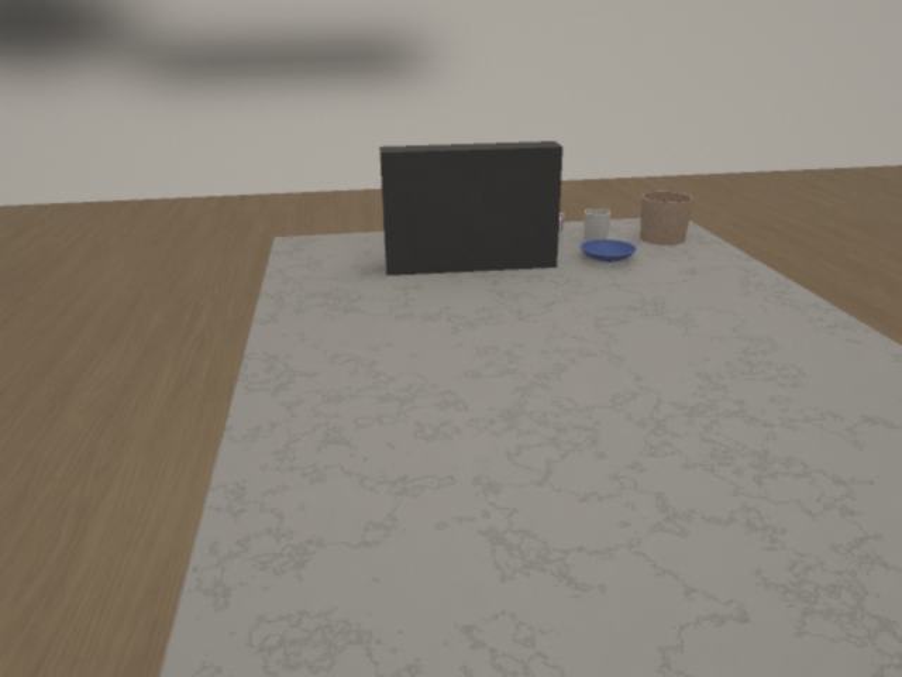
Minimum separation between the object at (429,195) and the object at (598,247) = 1.7 inches
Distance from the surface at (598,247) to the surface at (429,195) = 11.2 inches
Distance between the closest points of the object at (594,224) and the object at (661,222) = 1.9 inches
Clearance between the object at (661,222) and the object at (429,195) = 6.7 inches
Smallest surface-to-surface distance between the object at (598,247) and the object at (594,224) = 1.3 inches
